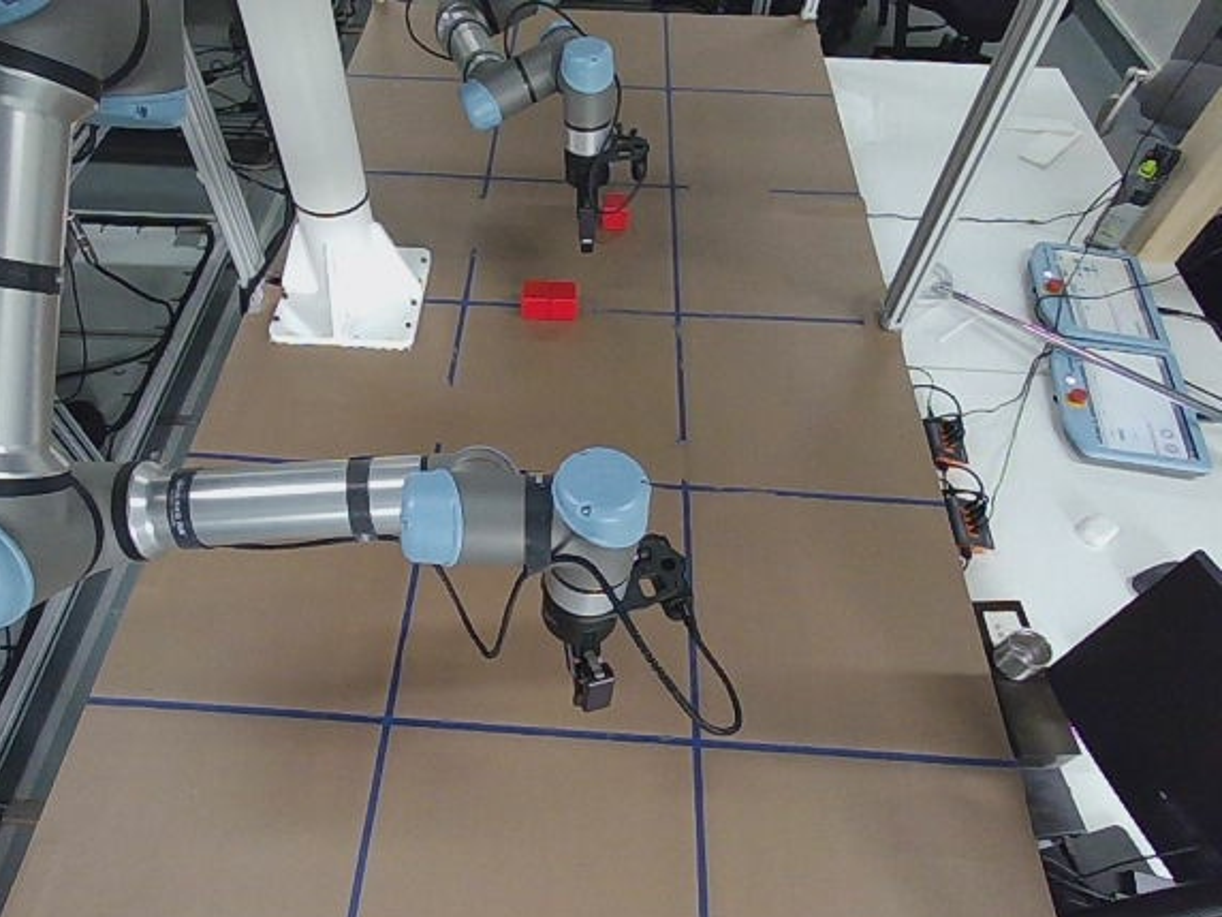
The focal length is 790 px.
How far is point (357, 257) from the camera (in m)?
1.35
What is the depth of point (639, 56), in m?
2.04
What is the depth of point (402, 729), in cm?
101.7
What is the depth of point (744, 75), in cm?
196.7
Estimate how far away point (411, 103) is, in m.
1.88
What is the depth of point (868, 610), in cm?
111.8
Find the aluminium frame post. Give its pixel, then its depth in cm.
(1028, 35), 101.8 cm
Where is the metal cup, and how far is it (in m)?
(1022, 653), 1.093 m
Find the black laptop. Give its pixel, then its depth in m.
(1146, 693), 0.856 m
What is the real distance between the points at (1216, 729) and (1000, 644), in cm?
32.7
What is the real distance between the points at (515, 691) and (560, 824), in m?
0.18
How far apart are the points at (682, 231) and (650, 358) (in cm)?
38.0
